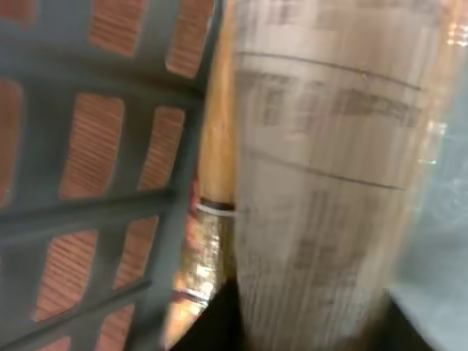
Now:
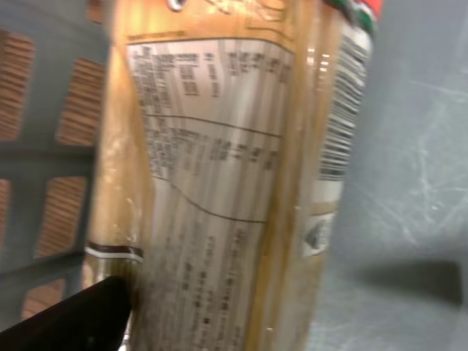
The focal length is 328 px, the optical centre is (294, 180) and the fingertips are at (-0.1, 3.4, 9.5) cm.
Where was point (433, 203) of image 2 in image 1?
out of view
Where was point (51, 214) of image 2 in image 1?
[153, 151]
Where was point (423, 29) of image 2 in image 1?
out of view
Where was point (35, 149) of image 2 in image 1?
[146, 75]
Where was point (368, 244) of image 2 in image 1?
out of view
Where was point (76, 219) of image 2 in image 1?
[173, 157]
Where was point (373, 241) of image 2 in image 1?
out of view
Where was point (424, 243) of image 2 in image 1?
out of view
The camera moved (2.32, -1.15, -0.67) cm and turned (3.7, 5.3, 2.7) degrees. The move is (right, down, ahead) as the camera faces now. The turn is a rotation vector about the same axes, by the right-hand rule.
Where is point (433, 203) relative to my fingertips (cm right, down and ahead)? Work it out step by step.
Same point in image 1: out of view, so can't triangulate
Depth ≈ 10.5 cm
Right of the camera = (x - centre x) × depth / focal length = (433 - 294) × 10.5 / 328 = 4.4 cm
Down from the camera = (y - centre y) × depth / focal length = (203 - 180) × 10.5 / 328 = 0.7 cm
Offset = (right, down, depth) - fingertips = (4.4, 0.7, 10.5) - (-0.1, 3.4, 9.5) = (4.5, -2.7, 1.0) cm
Between the fingers? no
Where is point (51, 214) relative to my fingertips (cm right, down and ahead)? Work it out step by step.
Same point in image 1: (153, 151)
Lens distortion: small
Corrected for the turn = (153, 151) rotated by (-3.7, -5.3, -2.7) degrees = (115, 179)
Shift in x = 115 - 51 = 64 px
Pixels from centre = 115 - 294 = -179 px
Depth = (focal length × move right - pixels from centre × move ahead) / shift = (328 × 2.32 - (-179) × (-0.67)) / 64 = (760.96 - 119.93) / 64 = 641.03 / 64 = 10.0 cm
Right of the camera = (x - centre x) × depth / focal length = (51 - 294) × 10.0 / 328 = -7.4 cm
Down from the camera = (y - centre y) × depth / focal length = (214 - 180) × 10.0 / 328 = 1.0 cm
Offset = (right, down, depth) - fingertips = (-7.4, 1.0, 10.0) - (-0.1, 3.4, 9.5) = (-7.3, -2.4, 0.5) cm
Between the fingers? no
